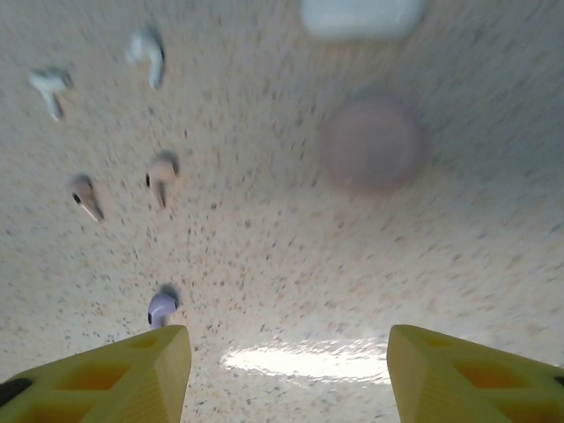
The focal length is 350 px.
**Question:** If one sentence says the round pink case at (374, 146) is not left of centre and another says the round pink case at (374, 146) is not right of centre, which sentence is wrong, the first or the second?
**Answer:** The second.

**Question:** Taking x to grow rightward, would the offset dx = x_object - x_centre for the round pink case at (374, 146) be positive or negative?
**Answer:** Positive.

